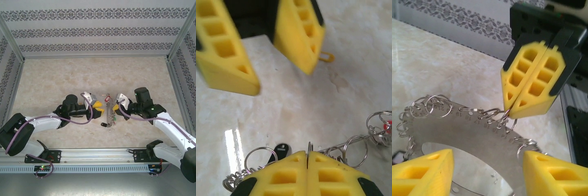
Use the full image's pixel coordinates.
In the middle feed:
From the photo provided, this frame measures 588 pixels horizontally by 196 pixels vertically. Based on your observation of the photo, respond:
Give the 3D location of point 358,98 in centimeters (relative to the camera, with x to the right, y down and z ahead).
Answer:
(11.4, 0.0, 27.4)

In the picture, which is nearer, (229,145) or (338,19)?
(229,145)

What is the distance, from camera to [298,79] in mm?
311

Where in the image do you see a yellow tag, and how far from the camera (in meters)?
(326, 57), 0.330 meters

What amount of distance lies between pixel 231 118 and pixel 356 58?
26.6 cm

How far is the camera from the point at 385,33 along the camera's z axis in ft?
1.139

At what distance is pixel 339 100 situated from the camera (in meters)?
0.276

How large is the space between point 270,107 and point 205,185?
0.146 m

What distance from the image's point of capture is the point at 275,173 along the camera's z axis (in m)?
0.070

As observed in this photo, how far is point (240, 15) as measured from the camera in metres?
0.143

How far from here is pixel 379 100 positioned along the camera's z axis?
0.872ft

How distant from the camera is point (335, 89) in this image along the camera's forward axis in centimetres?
28.8

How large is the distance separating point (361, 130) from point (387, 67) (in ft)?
0.482

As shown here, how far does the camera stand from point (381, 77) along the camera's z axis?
28.9 cm

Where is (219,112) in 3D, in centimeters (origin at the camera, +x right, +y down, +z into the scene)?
(-13.3, 2.5, 29.7)

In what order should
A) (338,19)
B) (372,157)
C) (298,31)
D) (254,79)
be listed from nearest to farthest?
(254,79) < (298,31) < (372,157) < (338,19)

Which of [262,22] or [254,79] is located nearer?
[254,79]
